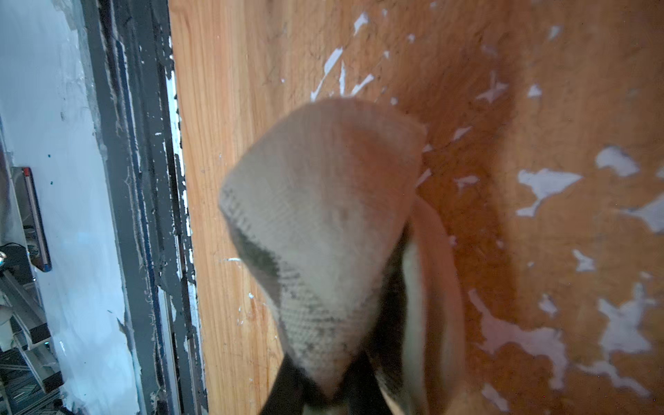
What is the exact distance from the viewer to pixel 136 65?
172 millimetres

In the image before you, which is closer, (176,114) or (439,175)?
(439,175)

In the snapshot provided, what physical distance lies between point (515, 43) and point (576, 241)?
0.059m

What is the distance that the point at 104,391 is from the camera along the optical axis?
33.3 cm

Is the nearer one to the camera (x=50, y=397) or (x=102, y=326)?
(x=102, y=326)

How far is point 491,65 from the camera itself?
0.240 feet

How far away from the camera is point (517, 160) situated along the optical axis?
0.073 m

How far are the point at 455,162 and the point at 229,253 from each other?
0.134 metres

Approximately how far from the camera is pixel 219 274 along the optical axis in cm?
15.8

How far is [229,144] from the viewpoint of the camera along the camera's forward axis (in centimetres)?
13.4

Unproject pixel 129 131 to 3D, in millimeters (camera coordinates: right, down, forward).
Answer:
(-158, -53, 188)

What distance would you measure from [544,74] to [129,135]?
0.255 meters

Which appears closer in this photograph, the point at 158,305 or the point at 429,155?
the point at 429,155

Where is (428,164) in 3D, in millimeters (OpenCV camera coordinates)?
(38, -13, 86)

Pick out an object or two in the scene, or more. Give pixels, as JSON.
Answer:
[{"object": "sock", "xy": [323, 222]}]

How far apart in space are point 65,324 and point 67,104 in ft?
1.189

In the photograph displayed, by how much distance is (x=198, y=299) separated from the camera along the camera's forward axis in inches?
6.91

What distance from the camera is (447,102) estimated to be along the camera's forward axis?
80 millimetres
